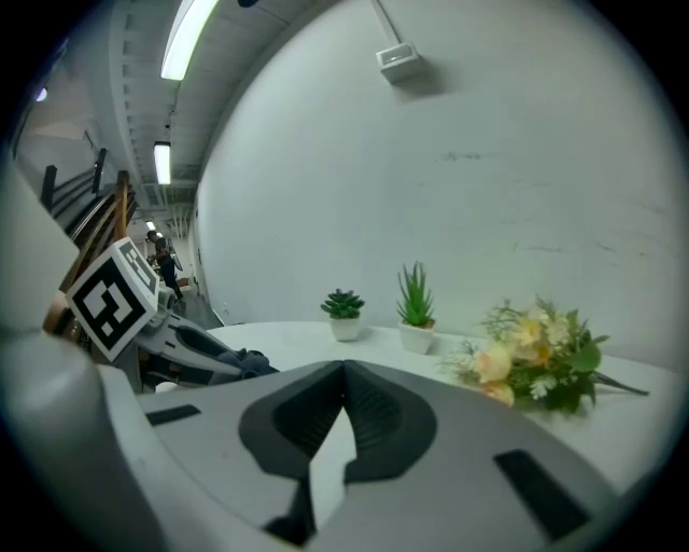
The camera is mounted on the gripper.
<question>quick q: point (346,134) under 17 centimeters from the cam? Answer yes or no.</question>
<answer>No</answer>
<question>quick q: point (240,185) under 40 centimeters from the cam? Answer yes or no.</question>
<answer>No</answer>
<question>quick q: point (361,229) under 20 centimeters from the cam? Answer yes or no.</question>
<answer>No</answer>
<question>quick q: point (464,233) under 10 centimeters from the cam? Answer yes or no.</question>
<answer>No</answer>
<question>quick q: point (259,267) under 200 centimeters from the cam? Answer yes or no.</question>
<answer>Yes</answer>
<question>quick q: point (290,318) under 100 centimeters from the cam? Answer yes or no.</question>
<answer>Yes</answer>
